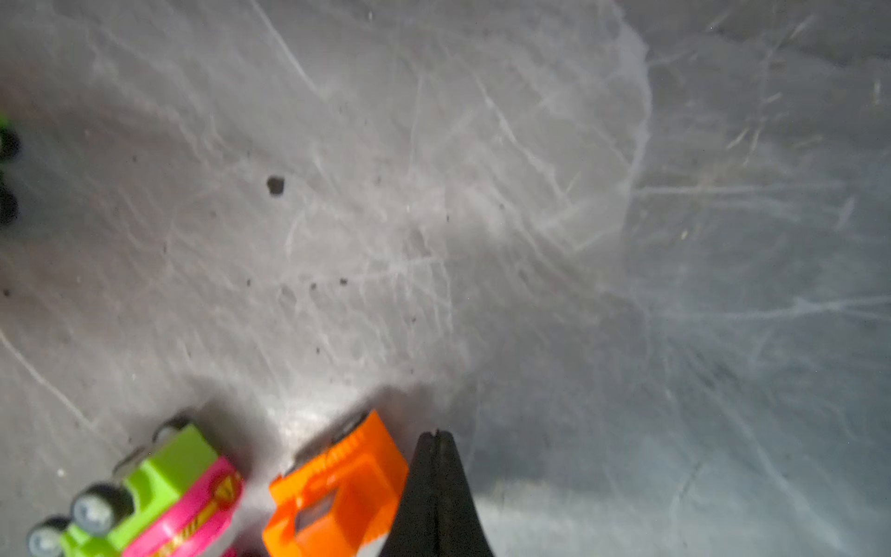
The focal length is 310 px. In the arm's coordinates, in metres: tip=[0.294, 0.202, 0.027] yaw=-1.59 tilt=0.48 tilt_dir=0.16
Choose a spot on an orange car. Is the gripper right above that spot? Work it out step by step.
Orange car: at (338, 492)
Going straight down, the gripper lands at: (435, 423)
Error right in the picture ≈ -0.024 m
Error up in the picture ≈ -0.005 m
Picture right, in the arm's axes = (cos(yaw), sin(yaw)) = (cos(-1.59), sin(-1.59)) = (-0.019, -1.000)
Picture up, in the arm's axes = (-sin(yaw), cos(yaw)) = (1.000, -0.019)
Move = error right × picture right + error up × picture up = -0.024 × (-0.019, -1.000) + (-0.005) × (1.000, -0.019) = (-0.005, 0.024) m
New position = tip + move = (0.294, 0.202) + (-0.005, 0.024) = (0.289, 0.226) m
Distance to move = √((-0.005)² + 0.024²) = 0.025 m
Lined up (within 0.02 m)? 0.025 ≥ 0.02, so no
